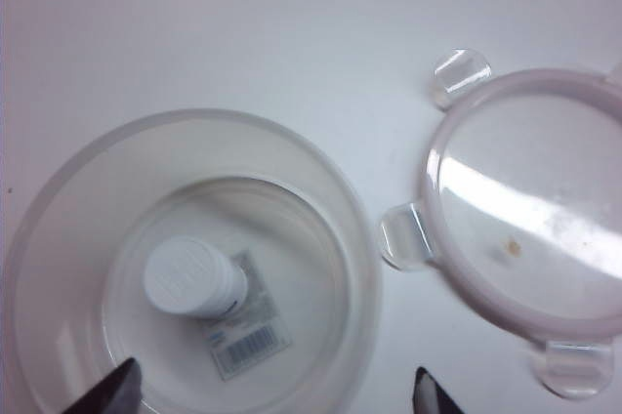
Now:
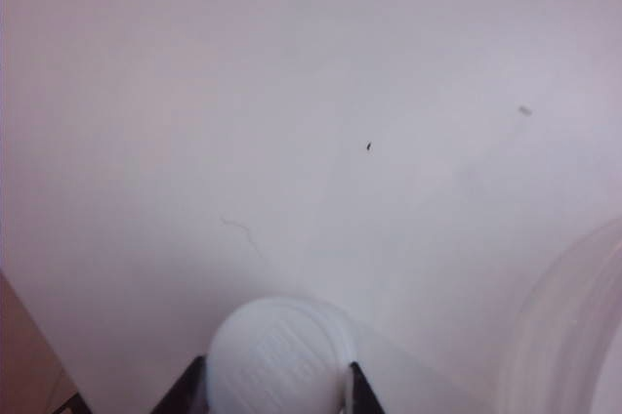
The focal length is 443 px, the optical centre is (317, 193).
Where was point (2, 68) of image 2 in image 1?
out of view
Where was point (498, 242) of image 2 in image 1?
[94, 232]
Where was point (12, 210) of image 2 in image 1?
out of view
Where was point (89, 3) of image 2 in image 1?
out of view
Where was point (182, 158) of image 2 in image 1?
out of view
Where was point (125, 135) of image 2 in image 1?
out of view
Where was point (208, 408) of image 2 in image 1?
on the gripper
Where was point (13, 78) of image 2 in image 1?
out of view
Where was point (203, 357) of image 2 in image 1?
on the gripper
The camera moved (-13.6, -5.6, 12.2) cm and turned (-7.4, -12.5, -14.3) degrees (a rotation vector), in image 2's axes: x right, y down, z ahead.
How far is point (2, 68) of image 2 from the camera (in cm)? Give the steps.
In image 1: out of view, so can't triangulate
Depth ~ 23.2 cm
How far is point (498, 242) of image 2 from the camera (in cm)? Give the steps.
In image 1: (94, 232)
Lens distortion: small
With the camera's turn undone = (94, 232) rotated by (7.4, 12.5, 14.3) degrees = (208, 134)
Shift in x = 208 - 498 = -290 px
Pixels from centre = 208 - 317 = -109 px
Depth = (focal length * move right - pixels from centre * move ahead) / shift = (443 * (-13.6) - (-109) * 12.2) / (-290) = (-6024.8 - (-1329.8)) / (-290) = -4695 / (-290) = 16.2 cm
